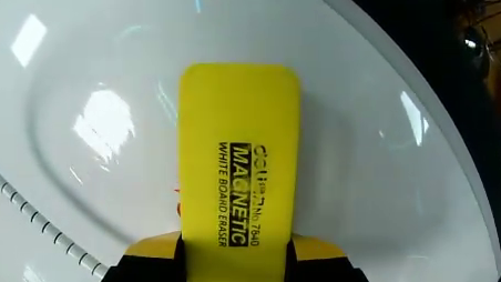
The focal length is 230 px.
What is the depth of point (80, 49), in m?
0.120
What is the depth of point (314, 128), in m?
0.119
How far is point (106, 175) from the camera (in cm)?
12.2
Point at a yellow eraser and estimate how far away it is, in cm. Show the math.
Position in the image: (237, 120)
Edge pixels: (180, 179), (294, 182)
Size in the image = √((294 - 180)² + (182 - 179)²) = 114 px
Physical size ≈ 4.3 cm
Distance = focal length × physical size / size in the image = 230 × 4.3 / 114 = 8.7 cm
